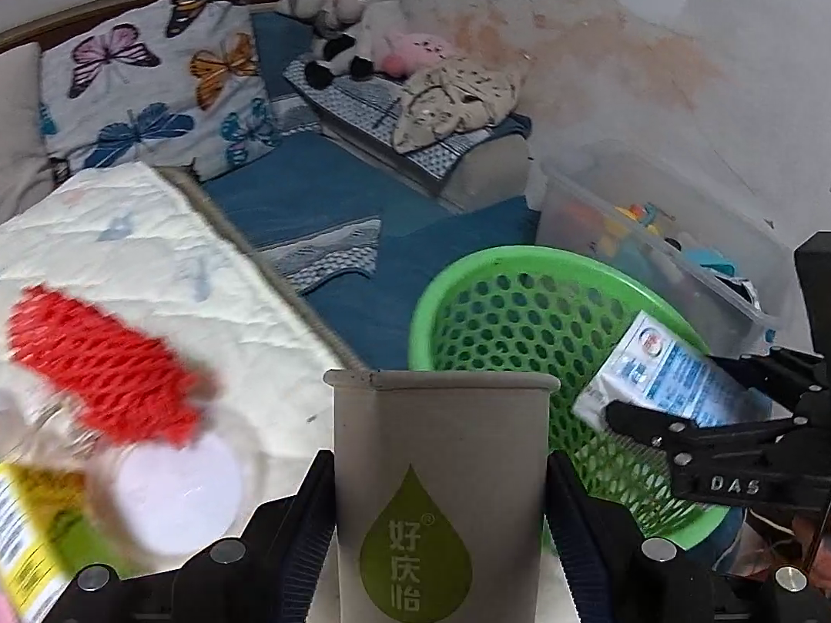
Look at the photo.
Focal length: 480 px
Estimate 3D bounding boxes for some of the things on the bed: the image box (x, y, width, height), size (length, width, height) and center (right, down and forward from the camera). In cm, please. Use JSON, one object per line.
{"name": "red foam fruit net", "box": [8, 285, 192, 162], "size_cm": [10.6, 4.4, 8.5], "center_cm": [-16.0, 3.8, 20.0]}

